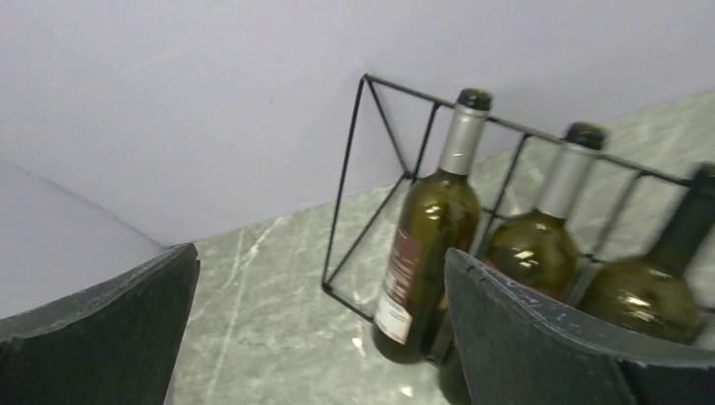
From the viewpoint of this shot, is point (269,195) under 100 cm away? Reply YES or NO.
YES

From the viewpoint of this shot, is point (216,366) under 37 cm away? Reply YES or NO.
NO

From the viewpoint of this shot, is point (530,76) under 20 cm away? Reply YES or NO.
NO

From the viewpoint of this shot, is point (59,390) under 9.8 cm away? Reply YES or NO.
YES

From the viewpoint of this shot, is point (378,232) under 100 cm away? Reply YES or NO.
YES

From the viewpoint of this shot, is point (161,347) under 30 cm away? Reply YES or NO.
YES

